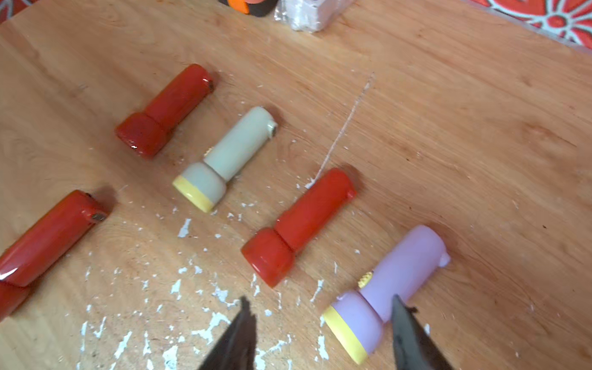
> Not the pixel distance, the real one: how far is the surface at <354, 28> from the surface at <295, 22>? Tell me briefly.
The distance of the surface at <354, 28> from the surface at <295, 22> is about 3.5 inches.
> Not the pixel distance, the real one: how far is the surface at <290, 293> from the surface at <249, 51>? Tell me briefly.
The distance of the surface at <290, 293> from the surface at <249, 51> is about 12.2 inches.
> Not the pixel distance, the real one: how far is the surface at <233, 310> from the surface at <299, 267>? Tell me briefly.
The distance of the surface at <233, 310> from the surface at <299, 267> is about 2.8 inches.
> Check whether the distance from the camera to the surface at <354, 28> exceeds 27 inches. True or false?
false
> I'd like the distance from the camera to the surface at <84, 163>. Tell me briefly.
The range from the camera to the surface at <84, 163> is 14.5 inches.
